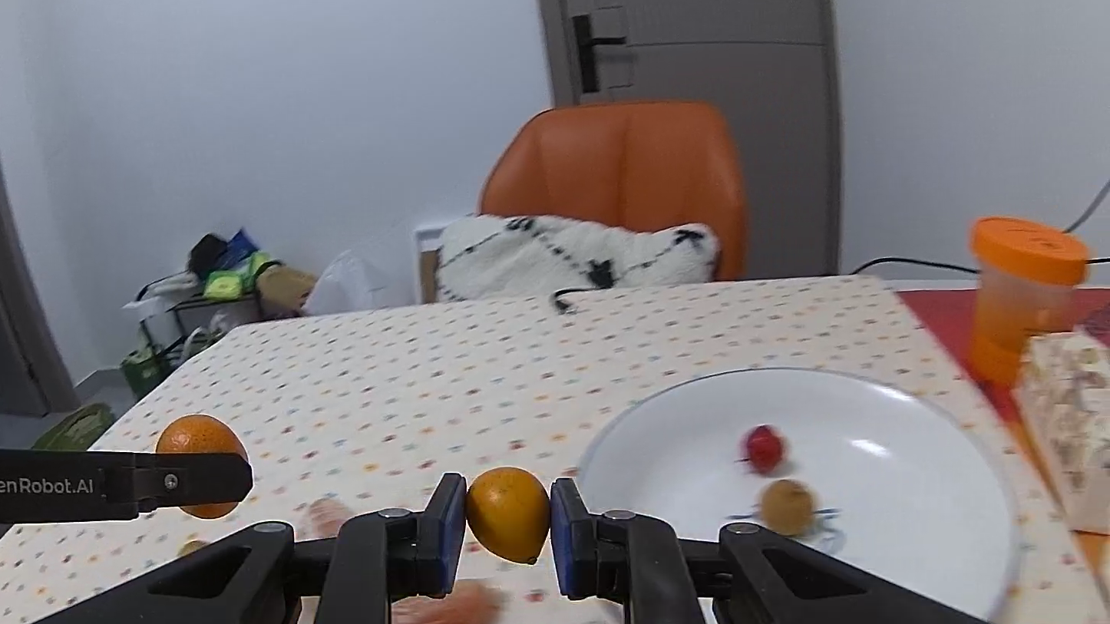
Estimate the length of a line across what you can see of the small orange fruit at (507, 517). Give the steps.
Actual size ≈ 2.2 cm
Edge pixels: (507, 467), (507, 560)
Size in pixels = 560 − 467 = 93 px
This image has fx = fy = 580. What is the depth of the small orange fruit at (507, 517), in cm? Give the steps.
Distance from the camera = focal length × actual size / size in pixels = 580 × 2.2 / 93 = 13.7 cm
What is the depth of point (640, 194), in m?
0.926
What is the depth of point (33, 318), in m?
2.004
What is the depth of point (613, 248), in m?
0.868
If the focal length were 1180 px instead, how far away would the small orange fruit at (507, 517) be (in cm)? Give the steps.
Distance from the camera = focal length × actual size / size in pixels = 1180 × 2.2 / 93 = 27.9 cm
